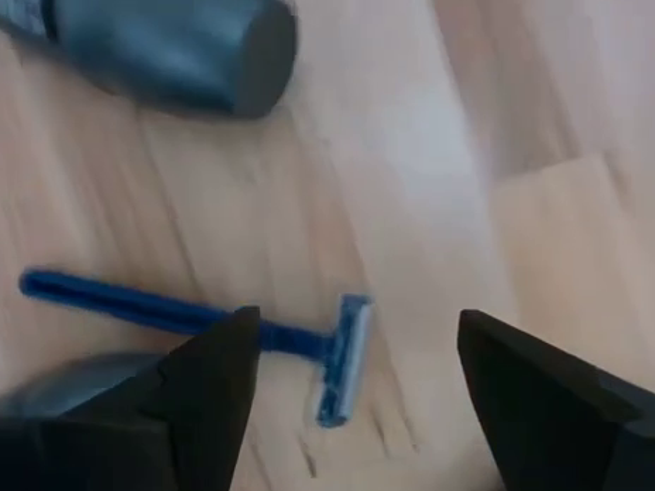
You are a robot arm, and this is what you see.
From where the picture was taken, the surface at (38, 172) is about 152mm away.
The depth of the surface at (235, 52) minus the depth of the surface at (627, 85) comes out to -33mm.
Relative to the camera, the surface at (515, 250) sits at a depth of 147mm.
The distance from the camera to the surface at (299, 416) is 156mm.
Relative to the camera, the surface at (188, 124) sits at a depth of 148mm.
